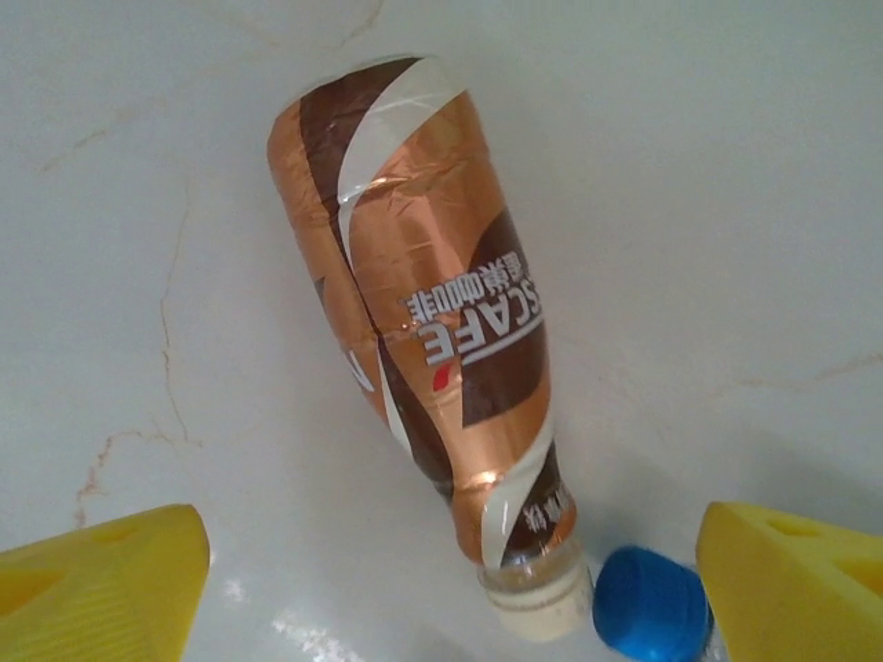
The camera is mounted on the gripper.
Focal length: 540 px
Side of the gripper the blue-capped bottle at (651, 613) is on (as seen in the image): right
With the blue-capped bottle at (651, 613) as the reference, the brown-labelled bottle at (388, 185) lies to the left in the picture.
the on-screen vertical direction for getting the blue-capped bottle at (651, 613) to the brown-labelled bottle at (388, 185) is up
